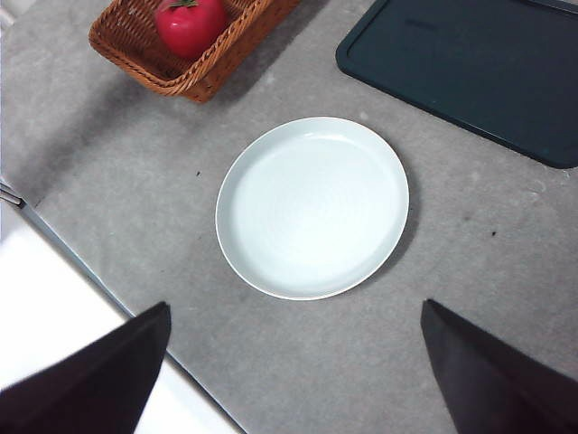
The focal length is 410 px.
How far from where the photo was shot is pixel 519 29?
15.87 inches

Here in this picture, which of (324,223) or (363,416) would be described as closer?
(363,416)

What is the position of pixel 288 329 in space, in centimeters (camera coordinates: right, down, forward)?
(-0.7, 10.0, 35.9)

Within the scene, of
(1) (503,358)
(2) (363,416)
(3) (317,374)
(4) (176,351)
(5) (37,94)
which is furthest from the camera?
(5) (37,94)

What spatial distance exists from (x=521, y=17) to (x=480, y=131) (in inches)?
5.46

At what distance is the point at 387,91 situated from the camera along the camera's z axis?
1.373 ft

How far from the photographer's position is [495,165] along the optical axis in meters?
0.36

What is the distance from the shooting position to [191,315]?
39.0 cm

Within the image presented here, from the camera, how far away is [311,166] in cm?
41.0

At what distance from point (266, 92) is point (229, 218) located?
6.23 inches

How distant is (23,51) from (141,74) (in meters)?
0.33

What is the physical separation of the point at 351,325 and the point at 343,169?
0.485ft

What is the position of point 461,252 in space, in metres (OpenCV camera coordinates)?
(0.139, 0.031, 0.343)

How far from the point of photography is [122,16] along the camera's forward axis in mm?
508

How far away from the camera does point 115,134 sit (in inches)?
19.98

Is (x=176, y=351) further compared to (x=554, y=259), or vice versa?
(x=176, y=351)

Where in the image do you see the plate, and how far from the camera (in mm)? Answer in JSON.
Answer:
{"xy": [312, 206], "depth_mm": 394}

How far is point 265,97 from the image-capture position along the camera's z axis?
46.5 cm
